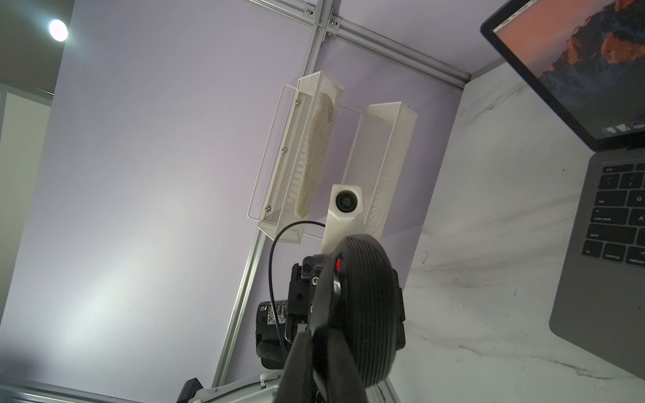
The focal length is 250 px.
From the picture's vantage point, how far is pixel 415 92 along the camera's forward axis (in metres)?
0.680

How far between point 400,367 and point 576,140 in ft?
1.707

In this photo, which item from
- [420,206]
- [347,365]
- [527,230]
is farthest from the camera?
[420,206]

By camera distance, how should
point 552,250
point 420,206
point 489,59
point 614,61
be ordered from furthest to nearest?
point 420,206 → point 489,59 → point 552,250 → point 614,61

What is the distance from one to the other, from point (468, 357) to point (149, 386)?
760mm

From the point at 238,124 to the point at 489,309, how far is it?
0.619m

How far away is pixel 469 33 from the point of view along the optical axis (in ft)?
1.741

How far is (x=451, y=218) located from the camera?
556 mm

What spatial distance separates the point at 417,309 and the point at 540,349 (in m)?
0.273

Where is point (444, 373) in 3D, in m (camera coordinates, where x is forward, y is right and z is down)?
(0.463, 0.221, 0.289)

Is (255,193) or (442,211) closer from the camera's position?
(442,211)

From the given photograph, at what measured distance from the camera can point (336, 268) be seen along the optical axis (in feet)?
0.372

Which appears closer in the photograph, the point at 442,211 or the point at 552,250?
the point at 552,250

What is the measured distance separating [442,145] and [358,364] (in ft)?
2.331

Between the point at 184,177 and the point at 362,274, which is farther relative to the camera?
the point at 184,177

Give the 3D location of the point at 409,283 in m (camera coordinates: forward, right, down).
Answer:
(0.642, 0.220, 0.193)

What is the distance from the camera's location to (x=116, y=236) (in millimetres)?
611

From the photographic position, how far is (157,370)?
2.137 ft

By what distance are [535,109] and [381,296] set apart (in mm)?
493

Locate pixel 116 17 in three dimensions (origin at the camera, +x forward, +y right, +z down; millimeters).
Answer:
(568, -474, -394)

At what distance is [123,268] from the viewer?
62.0cm

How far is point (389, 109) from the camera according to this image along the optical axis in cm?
53.4

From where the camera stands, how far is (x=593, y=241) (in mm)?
295
